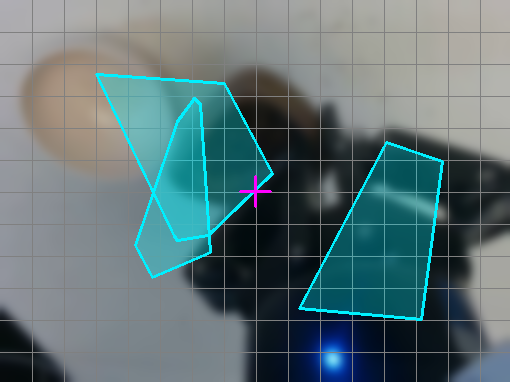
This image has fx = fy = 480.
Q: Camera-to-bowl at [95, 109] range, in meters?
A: approximately 0.434 meters
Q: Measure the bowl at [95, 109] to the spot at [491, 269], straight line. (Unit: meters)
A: approximately 0.458 meters
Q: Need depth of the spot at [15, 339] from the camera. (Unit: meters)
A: approximately 0.698 meters
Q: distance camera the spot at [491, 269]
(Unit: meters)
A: approximately 0.558 meters
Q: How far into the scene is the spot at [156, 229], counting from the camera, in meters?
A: approximately 0.536 meters
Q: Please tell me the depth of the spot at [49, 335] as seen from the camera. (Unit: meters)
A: approximately 0.680 meters
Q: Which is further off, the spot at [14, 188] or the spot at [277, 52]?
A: the spot at [14, 188]
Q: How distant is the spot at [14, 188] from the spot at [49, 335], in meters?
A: approximately 0.269 meters
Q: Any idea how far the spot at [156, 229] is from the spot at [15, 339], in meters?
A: approximately 0.329 meters
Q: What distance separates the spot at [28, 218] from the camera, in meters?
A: approximately 0.533 meters
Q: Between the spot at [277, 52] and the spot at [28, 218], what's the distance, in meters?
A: approximately 0.330 meters
